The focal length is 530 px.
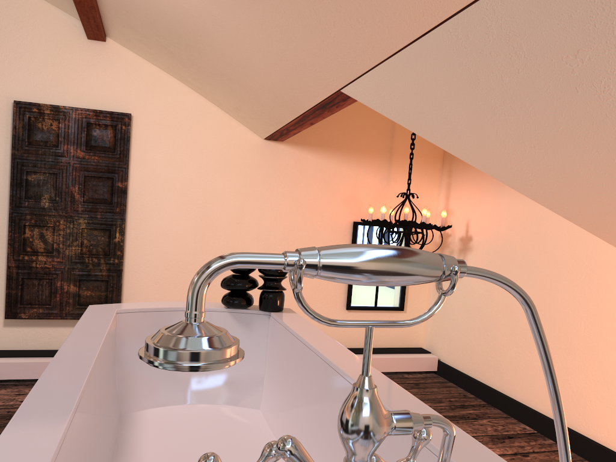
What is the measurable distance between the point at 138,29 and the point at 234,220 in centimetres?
127

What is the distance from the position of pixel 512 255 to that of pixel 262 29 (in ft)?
6.37

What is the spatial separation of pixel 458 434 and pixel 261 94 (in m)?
2.15

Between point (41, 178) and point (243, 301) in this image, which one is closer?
point (243, 301)

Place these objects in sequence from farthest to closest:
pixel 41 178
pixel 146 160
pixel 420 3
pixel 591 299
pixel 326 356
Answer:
pixel 146 160 → pixel 41 178 → pixel 591 299 → pixel 326 356 → pixel 420 3

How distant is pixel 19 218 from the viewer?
3127 millimetres

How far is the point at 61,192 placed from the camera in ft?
10.4

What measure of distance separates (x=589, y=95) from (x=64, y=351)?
54.1 inches

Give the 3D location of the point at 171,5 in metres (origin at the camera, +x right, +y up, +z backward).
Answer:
(-0.59, 1.06, -2.29)

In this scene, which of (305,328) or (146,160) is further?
(146,160)

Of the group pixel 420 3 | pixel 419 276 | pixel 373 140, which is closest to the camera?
pixel 419 276

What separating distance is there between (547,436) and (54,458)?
2.61 m

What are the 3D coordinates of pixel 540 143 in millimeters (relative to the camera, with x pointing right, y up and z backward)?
(578, 271, -1325)

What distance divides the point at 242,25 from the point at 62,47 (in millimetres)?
1674

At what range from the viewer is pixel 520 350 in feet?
9.86

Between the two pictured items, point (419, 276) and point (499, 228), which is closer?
point (419, 276)

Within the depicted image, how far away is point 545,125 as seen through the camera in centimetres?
127

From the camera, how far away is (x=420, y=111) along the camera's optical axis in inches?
67.3

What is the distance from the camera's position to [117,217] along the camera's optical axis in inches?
129

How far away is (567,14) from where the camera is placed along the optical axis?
105 centimetres

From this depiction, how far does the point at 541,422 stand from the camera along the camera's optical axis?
2.80m

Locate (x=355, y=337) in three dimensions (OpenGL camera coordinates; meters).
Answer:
(0.35, -0.62, -3.87)

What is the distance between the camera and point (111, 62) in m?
3.28
